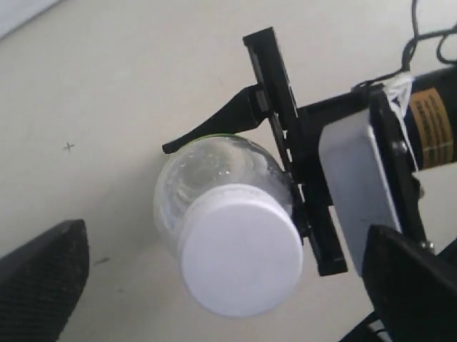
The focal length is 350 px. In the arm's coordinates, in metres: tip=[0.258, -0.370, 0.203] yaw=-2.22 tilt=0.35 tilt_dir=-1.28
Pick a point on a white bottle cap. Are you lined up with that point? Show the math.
White bottle cap: pixel (240, 258)
Spot straight below the gripper: (231, 248)
Offset right in the picture: about -0.001 m
Offset up in the picture: about 0.003 m
Picture right, in the arm's axes = (cos(yaw), sin(yaw)) = (cos(-2.22), sin(-2.22)) = (-0.605, -0.797)
Picture up, in the arm's axes = (-sin(yaw), cos(yaw)) = (0.797, -0.605)
Move = offset right * picture right + offset up * picture up = -0.001 * (-0.605, -0.797) + 0.003 * (0.797, -0.605) = (0.003, -0.001) m
Target = tip + move = (0.258, -0.370) + (0.003, -0.001) = (0.261, -0.371) m
Length of the move = sqrt(0.003^2 + (-0.001)^2) = 0.003 m
Lined up (within 0.02 m)? 0.003 < 0.02, so yes
